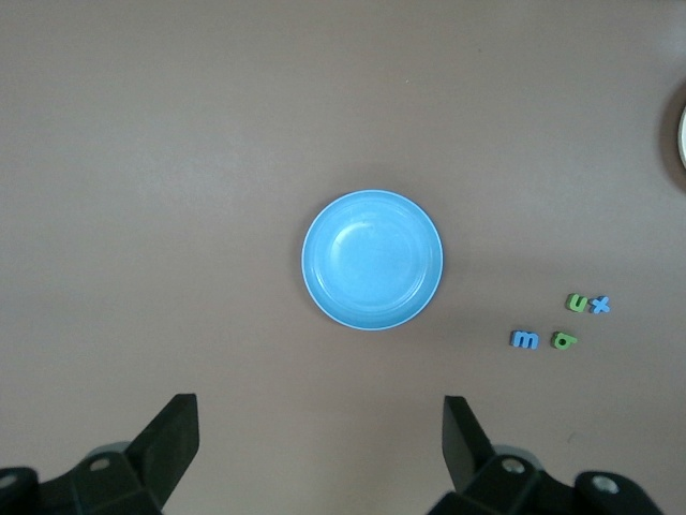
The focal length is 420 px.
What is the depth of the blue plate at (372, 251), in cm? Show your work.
True span ≈ 19.7 cm
Edges: (302, 260), (442, 260)
Apparent span = 442 - 302 = 140 px
Depth = focal length · true span / apparent span = 420 · 19.7 / 140 = 59.1 cm
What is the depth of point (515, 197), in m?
0.606
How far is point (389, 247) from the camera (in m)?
0.606
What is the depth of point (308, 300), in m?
0.617
